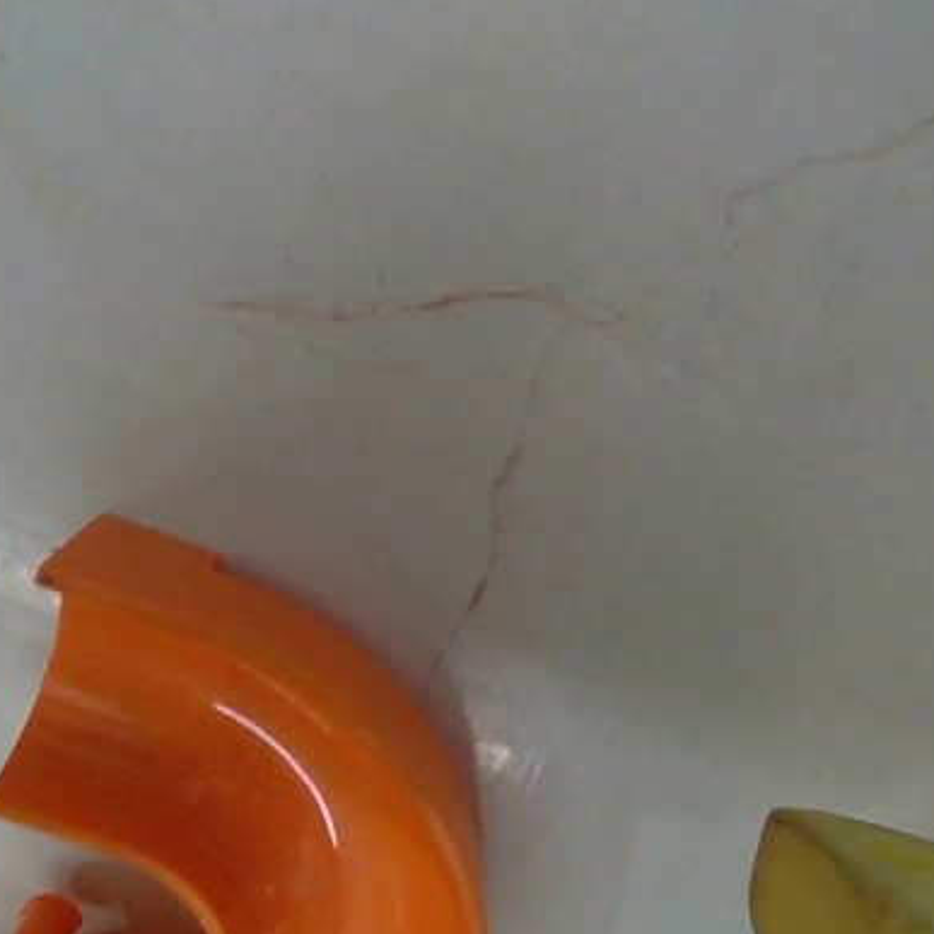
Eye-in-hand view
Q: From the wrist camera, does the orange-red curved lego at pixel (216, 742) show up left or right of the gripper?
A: left
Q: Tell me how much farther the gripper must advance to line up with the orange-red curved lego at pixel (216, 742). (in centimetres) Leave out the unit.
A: 1.6
